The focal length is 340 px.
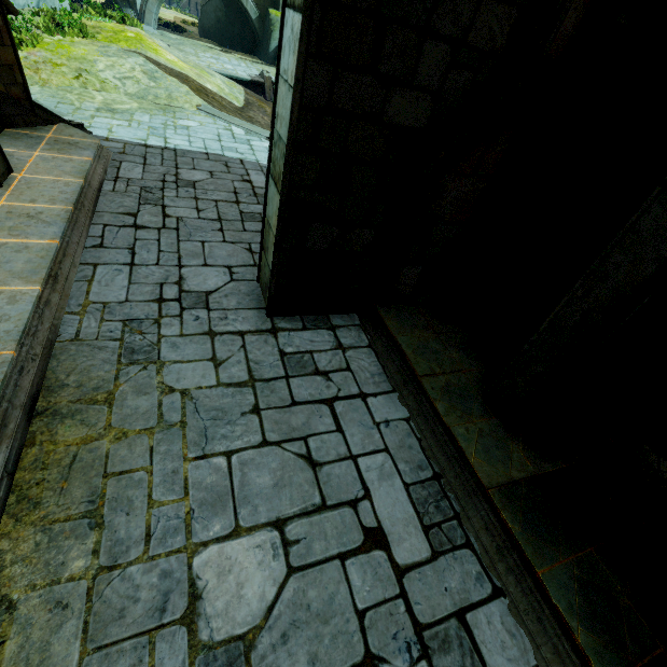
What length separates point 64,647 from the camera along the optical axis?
2467mm

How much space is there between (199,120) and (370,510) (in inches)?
528

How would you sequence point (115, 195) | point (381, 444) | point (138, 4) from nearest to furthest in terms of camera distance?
point (381, 444), point (115, 195), point (138, 4)

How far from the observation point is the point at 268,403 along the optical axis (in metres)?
4.28

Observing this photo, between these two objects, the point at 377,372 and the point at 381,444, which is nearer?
the point at 381,444

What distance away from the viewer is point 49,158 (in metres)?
6.95

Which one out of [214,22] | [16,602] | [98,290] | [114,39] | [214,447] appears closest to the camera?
[16,602]

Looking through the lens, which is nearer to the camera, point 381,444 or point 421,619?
point 421,619

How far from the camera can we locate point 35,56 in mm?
11514

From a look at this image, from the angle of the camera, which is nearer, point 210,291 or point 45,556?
point 45,556

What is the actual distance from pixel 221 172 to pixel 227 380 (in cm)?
692

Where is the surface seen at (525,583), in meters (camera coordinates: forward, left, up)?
(3.29, -1.84, -2.40)

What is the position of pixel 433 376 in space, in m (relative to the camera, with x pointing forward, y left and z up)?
(4.86, -1.42, -0.61)

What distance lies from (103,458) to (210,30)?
35448 mm

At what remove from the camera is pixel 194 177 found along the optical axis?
8537mm

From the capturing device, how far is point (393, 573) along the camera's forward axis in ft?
10.6

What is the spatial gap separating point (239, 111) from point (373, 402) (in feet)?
57.2

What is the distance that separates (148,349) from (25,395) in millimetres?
1257

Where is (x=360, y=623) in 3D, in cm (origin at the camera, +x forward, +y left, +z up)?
(291, -23, -245)

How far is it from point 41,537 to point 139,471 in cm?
80

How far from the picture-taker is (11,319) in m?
4.00

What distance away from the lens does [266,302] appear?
217 inches

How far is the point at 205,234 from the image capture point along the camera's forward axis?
677 centimetres
